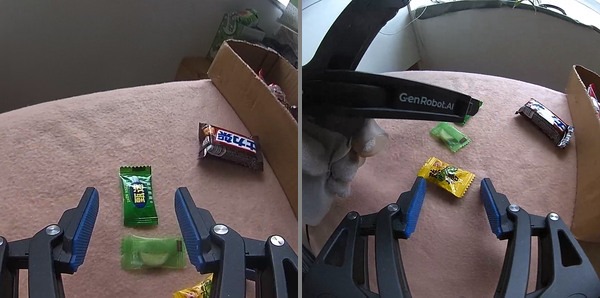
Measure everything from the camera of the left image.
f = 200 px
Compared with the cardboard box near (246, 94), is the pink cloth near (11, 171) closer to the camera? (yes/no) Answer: yes
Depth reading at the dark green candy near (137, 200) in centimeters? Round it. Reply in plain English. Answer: 14 centimeters or so.
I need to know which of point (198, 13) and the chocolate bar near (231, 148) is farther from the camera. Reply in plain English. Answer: Point (198, 13) is further away.
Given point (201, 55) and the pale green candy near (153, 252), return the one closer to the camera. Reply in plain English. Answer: The nearer one is the pale green candy near (153, 252).
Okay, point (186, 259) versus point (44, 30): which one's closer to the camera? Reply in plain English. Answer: Should be point (186, 259).
